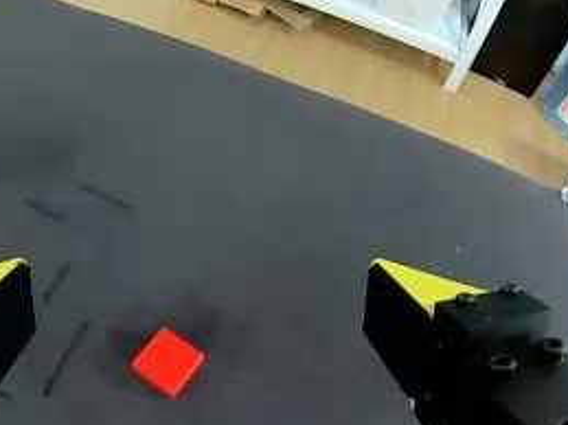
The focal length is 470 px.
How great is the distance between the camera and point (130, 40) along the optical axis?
0.405 m

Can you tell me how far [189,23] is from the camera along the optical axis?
148.1cm

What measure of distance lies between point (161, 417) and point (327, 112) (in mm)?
283

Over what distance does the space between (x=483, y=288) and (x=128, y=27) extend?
404 millimetres

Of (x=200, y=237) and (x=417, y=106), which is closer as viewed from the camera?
(x=200, y=237)

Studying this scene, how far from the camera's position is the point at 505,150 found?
1446 mm

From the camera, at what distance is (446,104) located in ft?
4.931

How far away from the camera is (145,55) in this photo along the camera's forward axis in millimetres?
399

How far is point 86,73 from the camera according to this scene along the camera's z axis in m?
0.376

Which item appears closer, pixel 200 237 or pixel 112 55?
pixel 200 237

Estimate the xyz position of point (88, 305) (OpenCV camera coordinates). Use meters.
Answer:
(-0.124, 0.066, 0.283)

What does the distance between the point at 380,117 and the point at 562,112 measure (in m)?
1.458

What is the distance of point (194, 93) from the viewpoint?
1.272 ft

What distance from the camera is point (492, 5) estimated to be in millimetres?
1267

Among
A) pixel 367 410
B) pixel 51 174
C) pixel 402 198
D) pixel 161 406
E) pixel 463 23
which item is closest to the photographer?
pixel 161 406

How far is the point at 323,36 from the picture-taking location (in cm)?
157.0

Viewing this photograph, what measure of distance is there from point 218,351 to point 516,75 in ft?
5.494

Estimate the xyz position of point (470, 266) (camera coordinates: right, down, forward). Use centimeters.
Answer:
(14.9, 4.9, 35.3)

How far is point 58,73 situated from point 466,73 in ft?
5.181

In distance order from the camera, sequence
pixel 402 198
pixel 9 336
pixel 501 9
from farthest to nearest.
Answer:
pixel 501 9 > pixel 402 198 > pixel 9 336

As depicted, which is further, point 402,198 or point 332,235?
point 402,198

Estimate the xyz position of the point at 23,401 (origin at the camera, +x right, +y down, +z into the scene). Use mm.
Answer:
(-153, 129, 241)

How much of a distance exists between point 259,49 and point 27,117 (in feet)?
4.047
